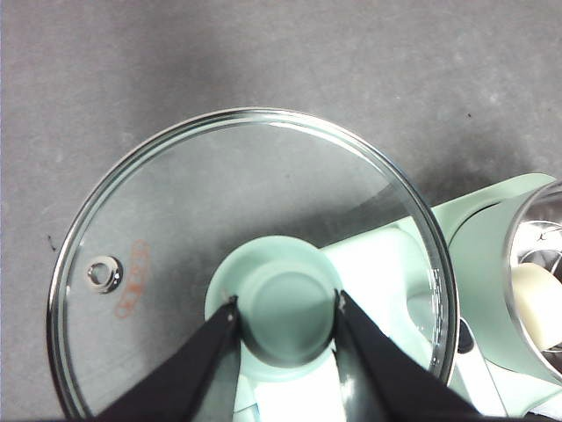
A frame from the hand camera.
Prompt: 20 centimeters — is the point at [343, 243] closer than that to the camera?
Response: no

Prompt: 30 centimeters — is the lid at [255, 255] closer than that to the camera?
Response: yes

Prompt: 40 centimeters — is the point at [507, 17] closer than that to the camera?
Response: no

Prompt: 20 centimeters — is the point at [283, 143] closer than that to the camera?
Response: no

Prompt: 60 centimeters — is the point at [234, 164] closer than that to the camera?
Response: yes

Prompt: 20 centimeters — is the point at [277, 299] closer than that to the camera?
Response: yes

